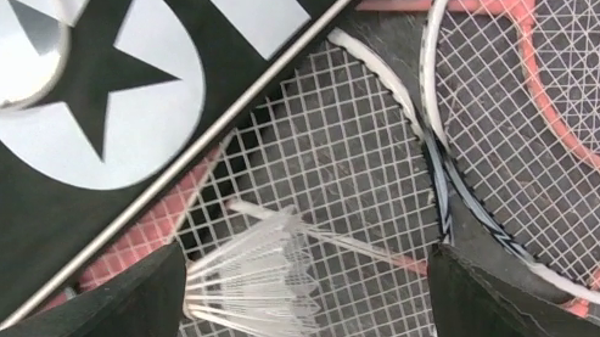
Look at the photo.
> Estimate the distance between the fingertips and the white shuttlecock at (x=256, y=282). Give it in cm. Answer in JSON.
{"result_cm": 8.0}
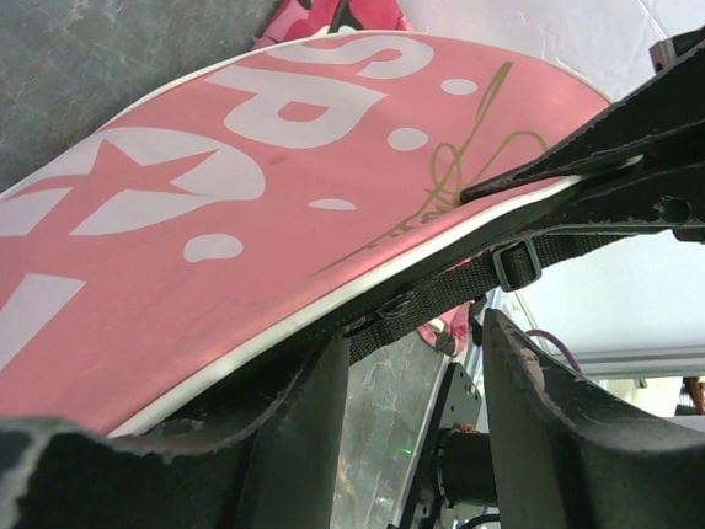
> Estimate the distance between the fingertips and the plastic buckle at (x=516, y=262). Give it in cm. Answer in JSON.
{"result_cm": 9.3}
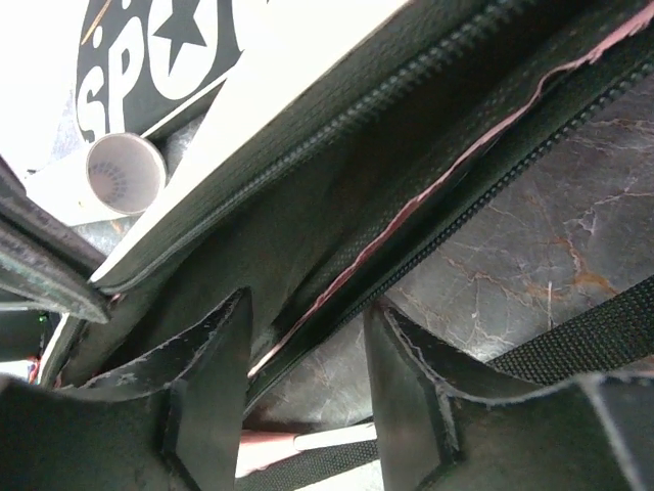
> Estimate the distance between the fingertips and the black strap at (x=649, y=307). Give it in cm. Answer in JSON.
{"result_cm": 10.9}
